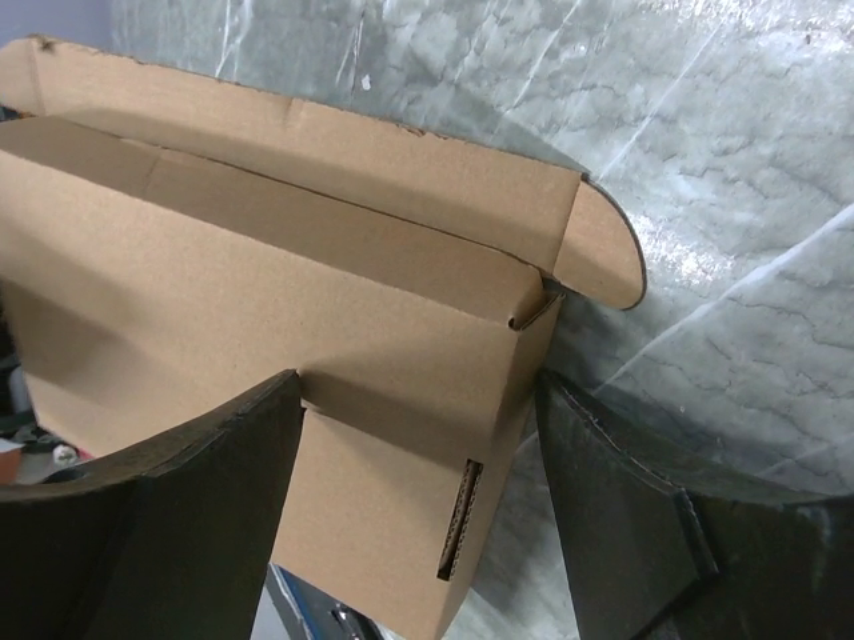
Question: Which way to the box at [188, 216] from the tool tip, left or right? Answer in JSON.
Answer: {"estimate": "left"}

